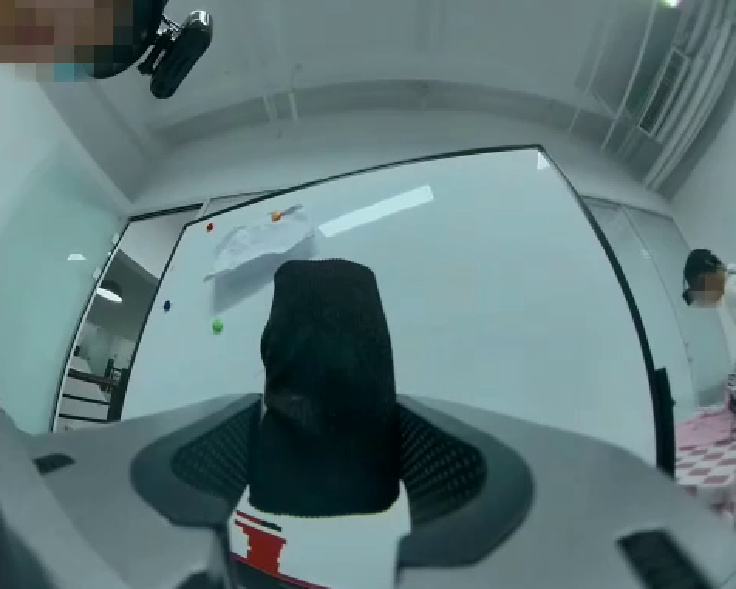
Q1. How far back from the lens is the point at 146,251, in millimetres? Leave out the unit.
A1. 1603

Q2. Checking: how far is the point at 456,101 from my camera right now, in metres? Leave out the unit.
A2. 1.868

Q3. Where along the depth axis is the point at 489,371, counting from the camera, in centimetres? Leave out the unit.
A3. 32.4

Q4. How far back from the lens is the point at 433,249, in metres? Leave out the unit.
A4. 0.433

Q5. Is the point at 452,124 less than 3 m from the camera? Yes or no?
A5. yes

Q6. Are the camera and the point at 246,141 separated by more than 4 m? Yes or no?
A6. no

